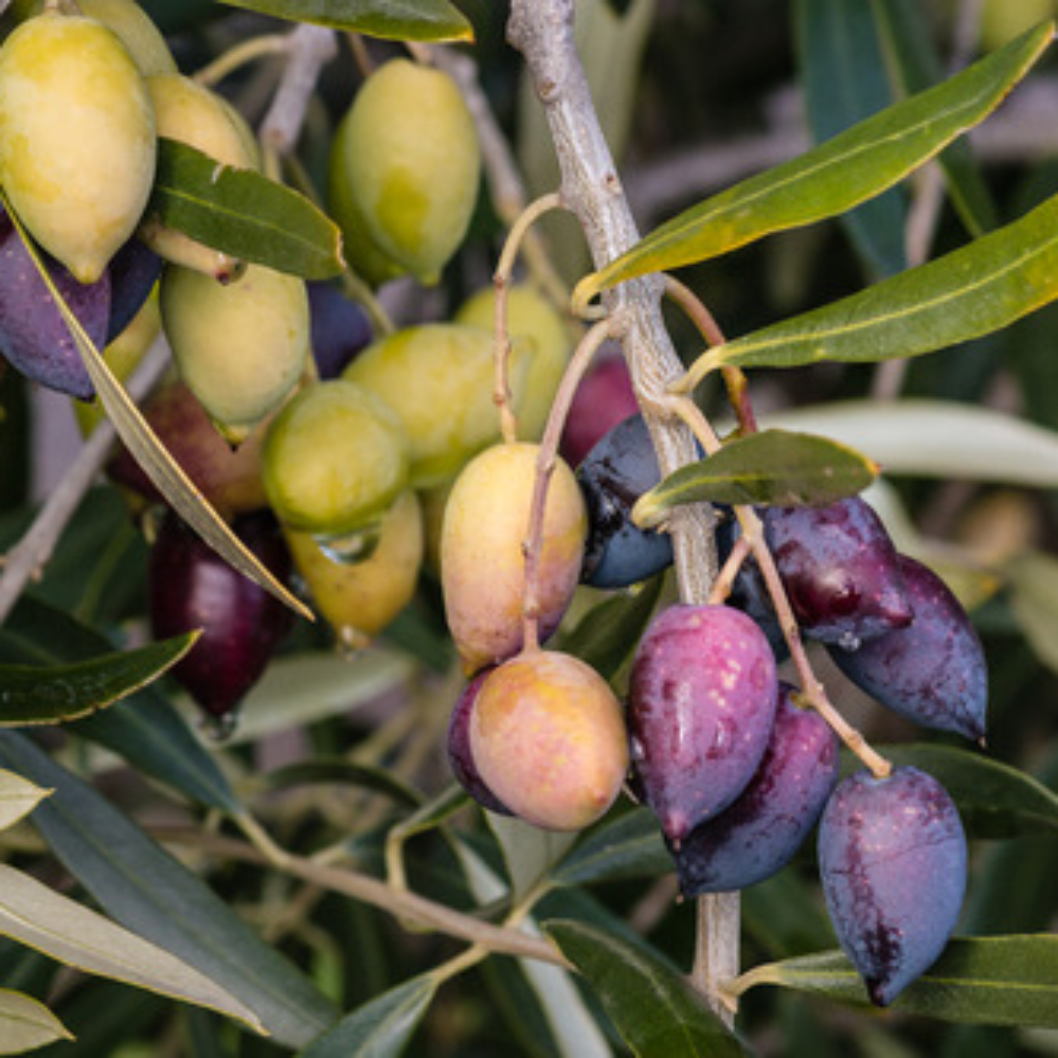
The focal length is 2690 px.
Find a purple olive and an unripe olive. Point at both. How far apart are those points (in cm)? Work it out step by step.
Purple olive: at (891, 875), depth ≈ 25.7 cm
Unripe olive: at (71, 138), depth ≈ 25.8 cm
Gap in the image plane ≈ 10.6 cm
Depth gap = 25.8 − 25.7 = 0.1 cm
Straight-line distance = √(gap in the image plane² + depth gap²) = √(10.6² + 0.1²) = 10.6 cm
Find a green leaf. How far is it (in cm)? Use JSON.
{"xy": [1050, 986], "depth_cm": 27.1}
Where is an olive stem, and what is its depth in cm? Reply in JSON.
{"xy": [548, 468], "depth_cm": 26.1}
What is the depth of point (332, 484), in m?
0.305
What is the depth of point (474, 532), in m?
0.267
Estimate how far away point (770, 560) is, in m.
0.258
